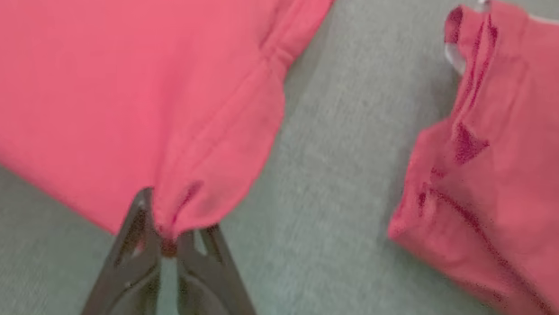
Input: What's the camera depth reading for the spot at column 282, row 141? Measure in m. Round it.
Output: Depth: 0.20 metres.
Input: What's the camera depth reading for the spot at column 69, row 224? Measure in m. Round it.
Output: Depth: 0.16 metres.
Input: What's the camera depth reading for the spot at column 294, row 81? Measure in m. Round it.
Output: Depth: 0.22 metres.
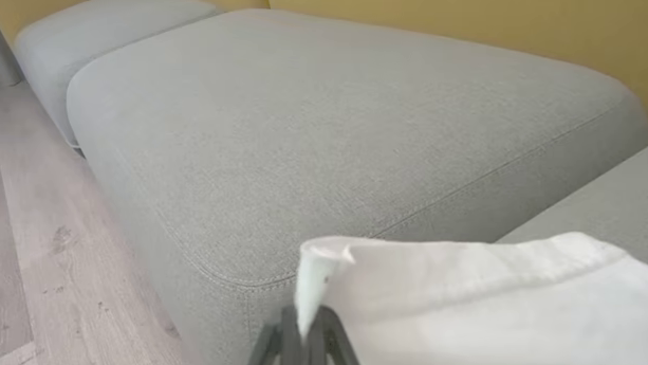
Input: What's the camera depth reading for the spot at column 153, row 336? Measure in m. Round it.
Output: Depth: 0.89 metres.
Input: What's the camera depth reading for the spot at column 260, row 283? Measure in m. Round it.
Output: Depth: 0.44 metres.
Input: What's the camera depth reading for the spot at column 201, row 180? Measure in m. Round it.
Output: Depth: 0.58 metres.
